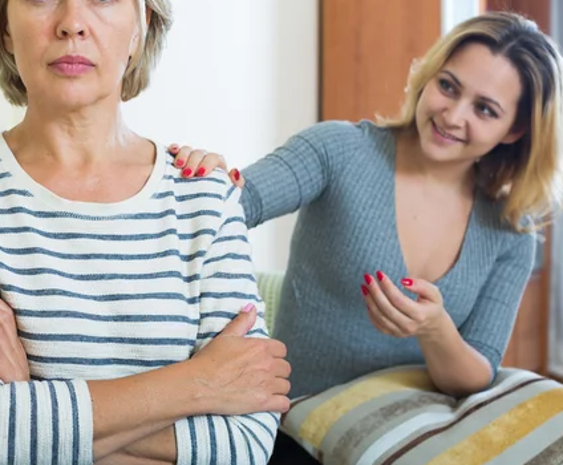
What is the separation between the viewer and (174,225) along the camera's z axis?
1336mm

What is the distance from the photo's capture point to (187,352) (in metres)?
1.31

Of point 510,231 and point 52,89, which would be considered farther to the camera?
point 510,231

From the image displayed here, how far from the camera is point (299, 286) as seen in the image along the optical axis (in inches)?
80.5

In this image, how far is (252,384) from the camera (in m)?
1.30

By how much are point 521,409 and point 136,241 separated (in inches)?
32.0

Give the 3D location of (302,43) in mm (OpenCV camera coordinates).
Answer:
(76, -697, 4015)

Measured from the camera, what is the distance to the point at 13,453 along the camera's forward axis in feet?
3.69

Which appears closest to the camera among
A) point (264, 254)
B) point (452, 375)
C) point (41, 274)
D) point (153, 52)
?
point (41, 274)

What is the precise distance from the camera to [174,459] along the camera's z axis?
1.25 m

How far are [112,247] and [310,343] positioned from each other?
2.61ft

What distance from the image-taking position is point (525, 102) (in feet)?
6.74

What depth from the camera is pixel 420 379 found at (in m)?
1.95

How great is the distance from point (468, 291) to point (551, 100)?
385mm

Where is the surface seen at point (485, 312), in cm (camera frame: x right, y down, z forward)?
(38, 15, 205)

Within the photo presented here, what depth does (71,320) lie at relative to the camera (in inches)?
48.8

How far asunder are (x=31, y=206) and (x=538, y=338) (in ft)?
13.7

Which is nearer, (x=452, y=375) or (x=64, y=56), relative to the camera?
(x=64, y=56)

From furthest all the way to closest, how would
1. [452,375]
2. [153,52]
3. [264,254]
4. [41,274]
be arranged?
[264,254], [452,375], [153,52], [41,274]

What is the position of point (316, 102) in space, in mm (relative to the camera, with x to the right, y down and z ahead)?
(134, -494, 4163)

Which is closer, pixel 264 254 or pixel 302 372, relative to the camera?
pixel 302 372

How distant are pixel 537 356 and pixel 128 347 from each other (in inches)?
163

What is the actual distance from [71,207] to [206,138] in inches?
82.7
